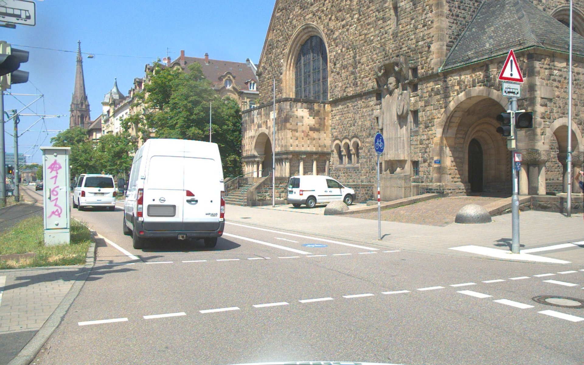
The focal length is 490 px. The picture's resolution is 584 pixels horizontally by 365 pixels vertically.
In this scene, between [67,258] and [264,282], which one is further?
[67,258]

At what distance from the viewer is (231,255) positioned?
1097 centimetres

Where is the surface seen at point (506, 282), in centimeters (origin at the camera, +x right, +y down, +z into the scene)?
(352, 164, 825)

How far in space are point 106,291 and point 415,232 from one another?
36.7 feet

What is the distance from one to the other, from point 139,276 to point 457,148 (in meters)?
21.7

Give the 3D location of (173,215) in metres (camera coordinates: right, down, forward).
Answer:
(-2.68, 0.74, 10.68)

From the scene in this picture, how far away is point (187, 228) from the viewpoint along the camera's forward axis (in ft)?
35.3

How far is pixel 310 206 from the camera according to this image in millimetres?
28569

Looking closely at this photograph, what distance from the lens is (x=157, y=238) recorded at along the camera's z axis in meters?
10.5

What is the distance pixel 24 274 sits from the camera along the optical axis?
8.08 meters

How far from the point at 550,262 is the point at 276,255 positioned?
5882 millimetres

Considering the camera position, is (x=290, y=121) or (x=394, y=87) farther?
(x=290, y=121)

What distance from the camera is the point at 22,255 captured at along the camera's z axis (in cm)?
1006

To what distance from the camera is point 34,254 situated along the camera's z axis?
33.1 ft

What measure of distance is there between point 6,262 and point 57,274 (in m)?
1.29

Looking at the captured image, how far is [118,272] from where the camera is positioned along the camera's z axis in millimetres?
8550

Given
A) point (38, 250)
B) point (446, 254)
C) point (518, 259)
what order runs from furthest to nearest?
1. point (446, 254)
2. point (518, 259)
3. point (38, 250)

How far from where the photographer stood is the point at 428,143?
2666 cm

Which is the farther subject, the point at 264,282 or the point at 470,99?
the point at 470,99

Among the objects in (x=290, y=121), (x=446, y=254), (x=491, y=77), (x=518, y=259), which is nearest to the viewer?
(x=518, y=259)

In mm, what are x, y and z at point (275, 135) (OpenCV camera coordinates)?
(-1488, -2956, 34330)

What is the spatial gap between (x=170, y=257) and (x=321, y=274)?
3374 mm

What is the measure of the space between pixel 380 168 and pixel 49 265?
23846 millimetres
